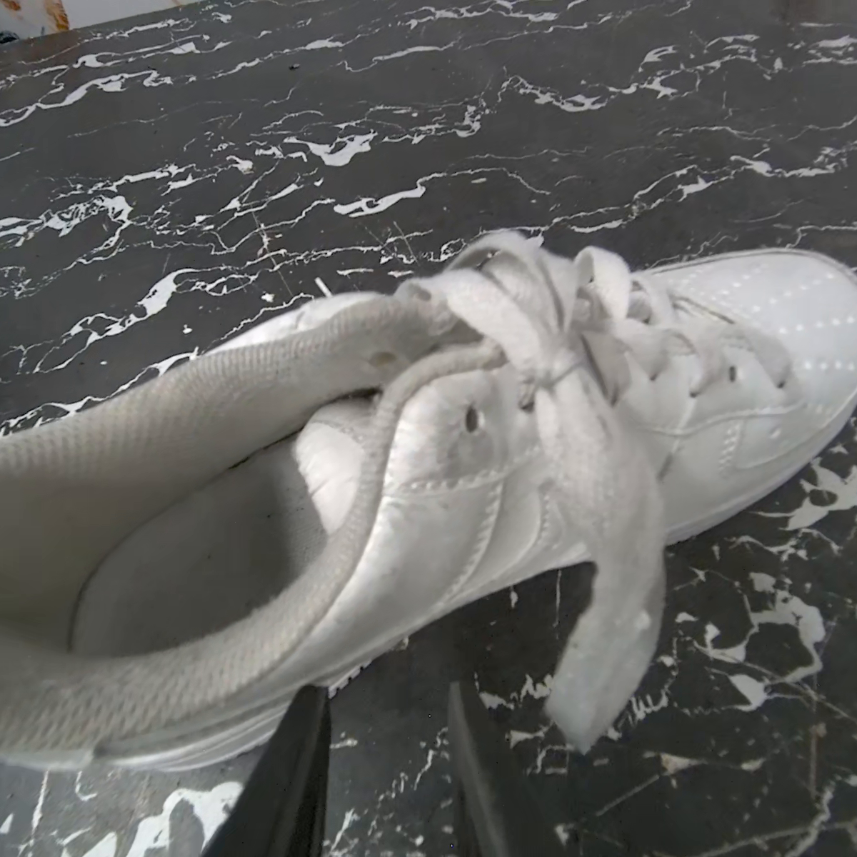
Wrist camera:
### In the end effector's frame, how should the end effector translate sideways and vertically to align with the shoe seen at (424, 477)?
0.005 metres right, then 0.045 metres up.

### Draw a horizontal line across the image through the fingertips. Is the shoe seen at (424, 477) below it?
No.

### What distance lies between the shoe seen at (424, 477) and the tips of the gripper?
~0.046 metres.

